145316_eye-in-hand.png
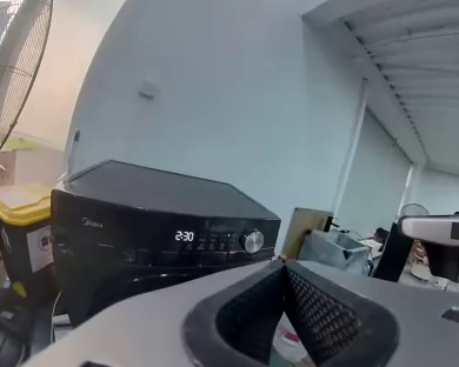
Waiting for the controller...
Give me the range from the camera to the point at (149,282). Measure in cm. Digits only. 42
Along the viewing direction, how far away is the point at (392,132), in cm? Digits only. 236
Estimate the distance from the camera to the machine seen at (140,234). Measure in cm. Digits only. 39
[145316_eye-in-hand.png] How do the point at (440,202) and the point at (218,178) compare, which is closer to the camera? point at (218,178)
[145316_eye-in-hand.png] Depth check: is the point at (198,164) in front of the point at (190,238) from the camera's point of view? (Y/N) N
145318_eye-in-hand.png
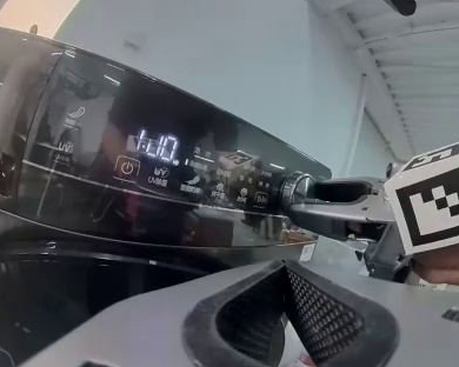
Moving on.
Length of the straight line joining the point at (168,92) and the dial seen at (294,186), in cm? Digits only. 17
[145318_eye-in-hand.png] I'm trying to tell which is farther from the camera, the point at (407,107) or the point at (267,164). point at (407,107)
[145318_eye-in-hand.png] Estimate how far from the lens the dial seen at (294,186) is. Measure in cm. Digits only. 21
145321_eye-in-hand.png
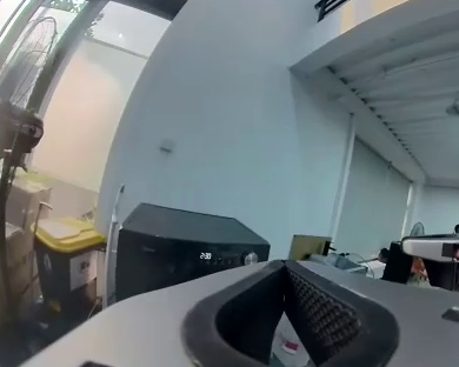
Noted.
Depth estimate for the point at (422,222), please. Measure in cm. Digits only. 324
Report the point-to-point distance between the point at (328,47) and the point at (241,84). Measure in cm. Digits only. 84
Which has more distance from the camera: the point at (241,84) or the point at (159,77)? point at (241,84)
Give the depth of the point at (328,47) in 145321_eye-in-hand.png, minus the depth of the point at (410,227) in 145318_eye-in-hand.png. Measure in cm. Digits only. 104
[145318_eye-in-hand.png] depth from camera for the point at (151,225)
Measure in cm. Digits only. 15
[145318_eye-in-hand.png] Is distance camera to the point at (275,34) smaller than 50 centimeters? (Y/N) N
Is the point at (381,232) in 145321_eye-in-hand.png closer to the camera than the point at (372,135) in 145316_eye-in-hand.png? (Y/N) N
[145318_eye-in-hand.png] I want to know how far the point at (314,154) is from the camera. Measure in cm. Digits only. 138
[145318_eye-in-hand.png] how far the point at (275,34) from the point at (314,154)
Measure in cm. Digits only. 101
